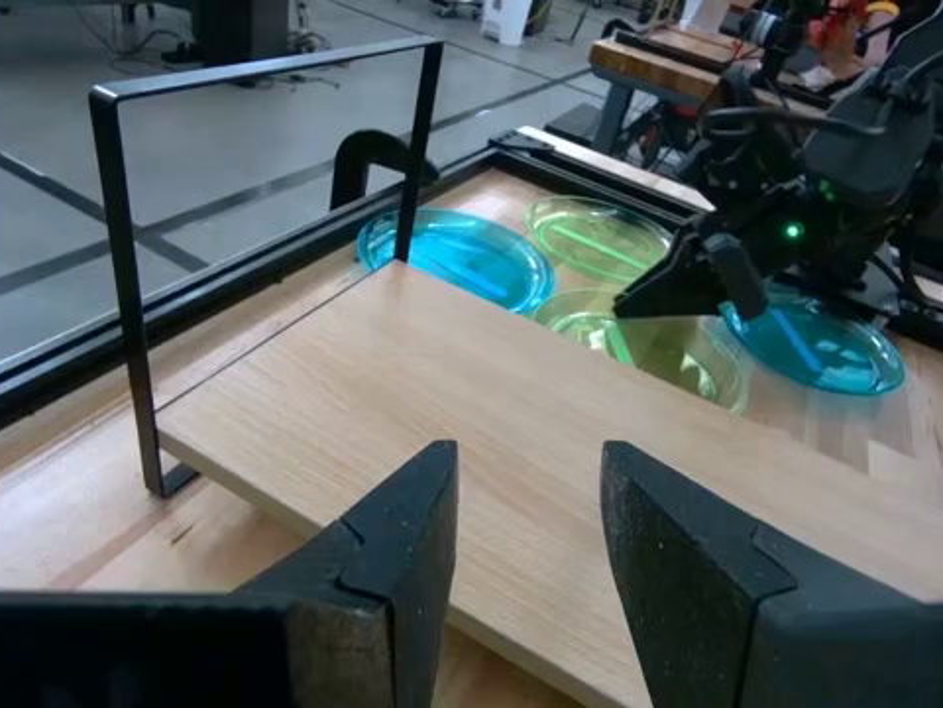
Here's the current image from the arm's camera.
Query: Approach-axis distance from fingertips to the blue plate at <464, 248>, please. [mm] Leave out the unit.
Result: 438
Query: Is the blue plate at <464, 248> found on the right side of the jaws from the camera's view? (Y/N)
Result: N.
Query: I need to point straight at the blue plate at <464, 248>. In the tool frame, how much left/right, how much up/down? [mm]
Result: 25 to the left and 40 down
